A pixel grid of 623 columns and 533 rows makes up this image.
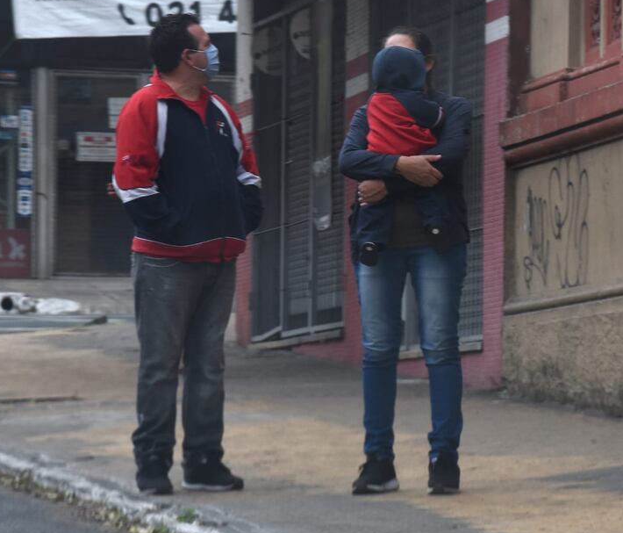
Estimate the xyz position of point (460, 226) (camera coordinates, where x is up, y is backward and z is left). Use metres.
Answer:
(0.15, -12.60, -0.57)

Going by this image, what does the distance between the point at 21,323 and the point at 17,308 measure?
3.77 m

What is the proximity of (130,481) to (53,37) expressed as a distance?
29.3 m

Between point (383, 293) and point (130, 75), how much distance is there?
107ft

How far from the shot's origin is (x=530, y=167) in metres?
20.0

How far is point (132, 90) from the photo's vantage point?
45533 millimetres

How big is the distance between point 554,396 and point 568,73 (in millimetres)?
1906

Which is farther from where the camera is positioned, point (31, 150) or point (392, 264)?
point (31, 150)

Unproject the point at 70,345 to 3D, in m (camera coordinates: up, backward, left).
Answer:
(-0.66, -27.36, 2.01)

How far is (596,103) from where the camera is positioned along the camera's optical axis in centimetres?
1812

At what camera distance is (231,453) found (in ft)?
50.7

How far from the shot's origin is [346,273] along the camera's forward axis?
2477 centimetres

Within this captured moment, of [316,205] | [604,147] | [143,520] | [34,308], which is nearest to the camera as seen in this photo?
[143,520]

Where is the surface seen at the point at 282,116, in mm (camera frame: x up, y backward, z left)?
(1256, -27437, 239)

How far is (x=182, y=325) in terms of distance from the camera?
42.5 feet

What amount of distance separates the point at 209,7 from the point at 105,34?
159cm

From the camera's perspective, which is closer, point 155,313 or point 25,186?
point 155,313

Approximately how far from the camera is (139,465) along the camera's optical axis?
42.5 feet

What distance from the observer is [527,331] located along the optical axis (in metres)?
19.6

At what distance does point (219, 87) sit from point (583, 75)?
1064 inches

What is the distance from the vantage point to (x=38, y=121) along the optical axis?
44848 mm

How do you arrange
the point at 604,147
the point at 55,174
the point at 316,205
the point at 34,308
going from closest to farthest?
the point at 604,147 → the point at 316,205 → the point at 34,308 → the point at 55,174

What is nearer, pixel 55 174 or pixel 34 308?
pixel 34 308
